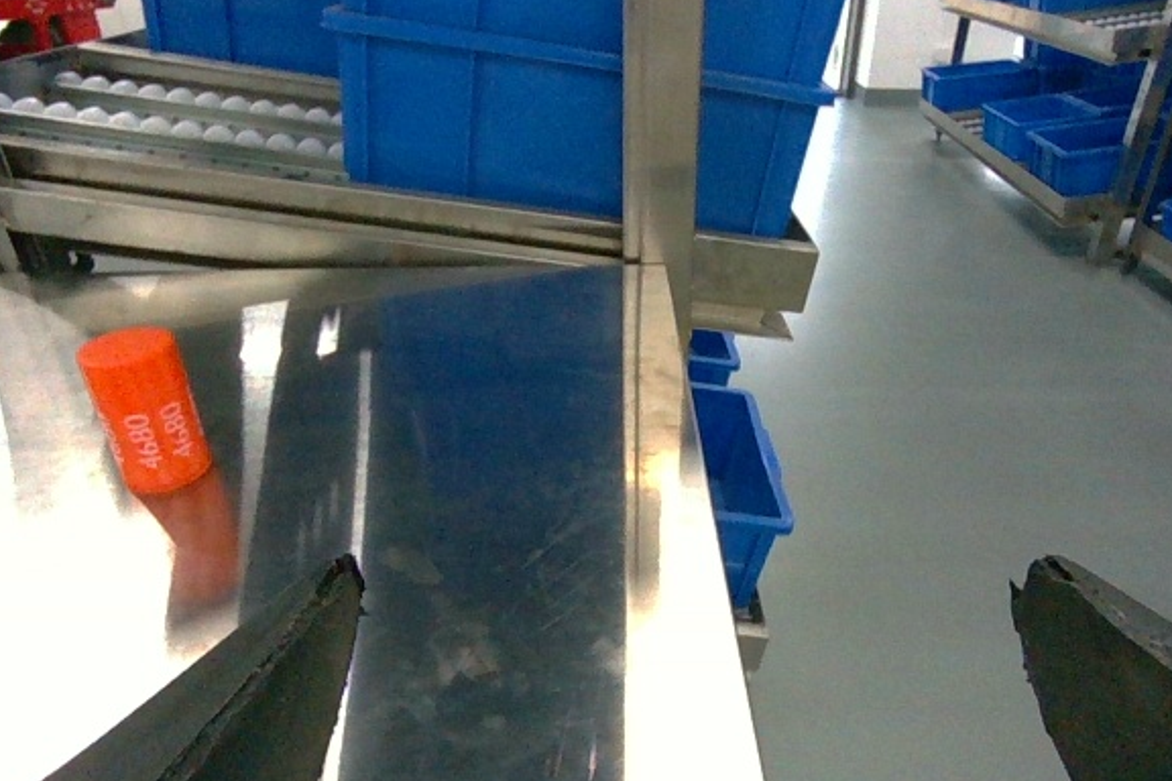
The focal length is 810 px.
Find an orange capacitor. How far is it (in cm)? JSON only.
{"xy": [145, 407], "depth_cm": 42.6}
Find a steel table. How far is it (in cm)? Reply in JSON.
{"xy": [497, 501], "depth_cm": 44.7}
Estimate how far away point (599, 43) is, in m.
0.738
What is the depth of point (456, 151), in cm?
80.0
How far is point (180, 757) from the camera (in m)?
0.069
